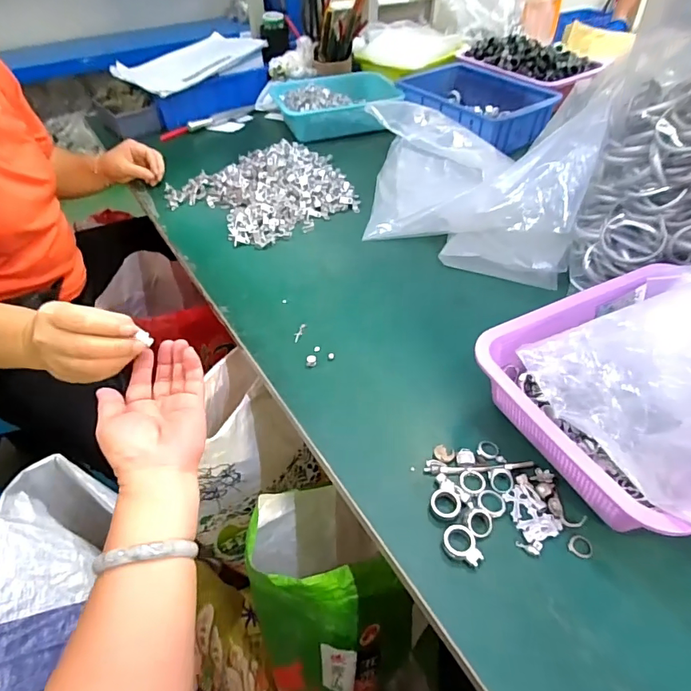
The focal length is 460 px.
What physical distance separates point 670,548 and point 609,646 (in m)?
0.096

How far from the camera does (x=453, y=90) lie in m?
1.057

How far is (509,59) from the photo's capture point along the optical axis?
1.001m

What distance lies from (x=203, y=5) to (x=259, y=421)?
8.407 ft

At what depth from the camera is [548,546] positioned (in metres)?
0.382

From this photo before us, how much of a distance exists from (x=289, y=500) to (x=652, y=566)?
14.28 inches

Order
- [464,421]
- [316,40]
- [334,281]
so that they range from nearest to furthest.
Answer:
[464,421]
[334,281]
[316,40]

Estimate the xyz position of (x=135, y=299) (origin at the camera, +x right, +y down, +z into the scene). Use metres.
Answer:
(-0.483, -0.106, 1.052)

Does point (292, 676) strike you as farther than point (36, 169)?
No

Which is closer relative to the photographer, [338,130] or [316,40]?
[338,130]

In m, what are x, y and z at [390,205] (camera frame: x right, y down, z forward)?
(0.072, -0.225, 0.735)

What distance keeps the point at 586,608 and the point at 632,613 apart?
0.032m

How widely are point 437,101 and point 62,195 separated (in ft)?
2.481

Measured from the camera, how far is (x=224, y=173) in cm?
81.7

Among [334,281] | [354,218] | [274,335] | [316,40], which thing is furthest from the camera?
[316,40]

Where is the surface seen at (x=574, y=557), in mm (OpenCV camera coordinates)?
(189, 175, 377)

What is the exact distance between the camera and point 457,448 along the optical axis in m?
0.451

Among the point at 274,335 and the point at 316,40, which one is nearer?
the point at 274,335

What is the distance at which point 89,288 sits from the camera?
2.947 ft

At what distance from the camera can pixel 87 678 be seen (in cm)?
26.8

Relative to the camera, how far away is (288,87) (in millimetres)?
985

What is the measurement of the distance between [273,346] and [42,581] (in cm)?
41.9

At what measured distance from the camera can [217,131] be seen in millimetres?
1017
